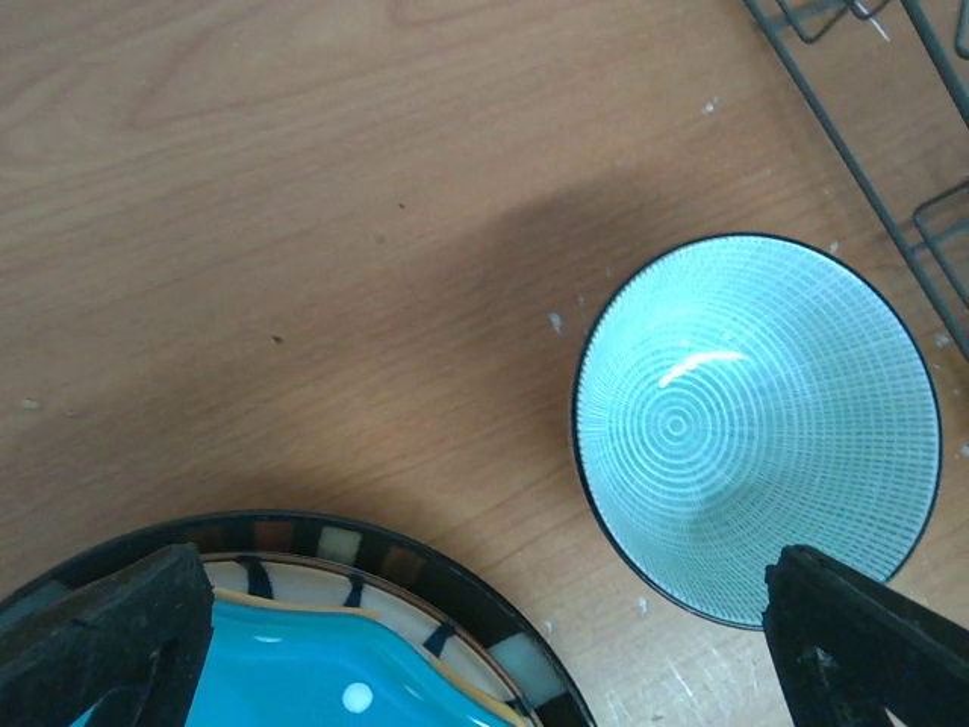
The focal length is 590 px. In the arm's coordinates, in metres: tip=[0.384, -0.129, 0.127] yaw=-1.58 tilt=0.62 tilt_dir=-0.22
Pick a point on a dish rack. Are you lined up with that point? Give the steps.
Dish rack: at (927, 249)
Where the gripper would land if it went straight down: (439, 519)
Error right in the image: about 0.205 m
Error up in the image: about 0.108 m
Image right, in the arm's axes = (cos(yaw), sin(yaw)) = (cos(-1.58), sin(-1.58)) = (-0.009, -1.000)
Image up, in the arm's axes = (-sin(yaw), cos(yaw)) = (1.000, -0.009)
Move = error right * image right + error up * image up = 0.205 * (-0.009, -1.000) + 0.108 * (1.000, -0.009) = (0.106, -0.206) m
New position = tip + move = (0.384, -0.129) + (0.106, -0.206) = (0.490, -0.335) m
Length of the move = sqrt(0.106^2 + (-0.206)^2) = 0.232 m
Lined up (within 0.02 m)? 0.232 >= 0.02, so no
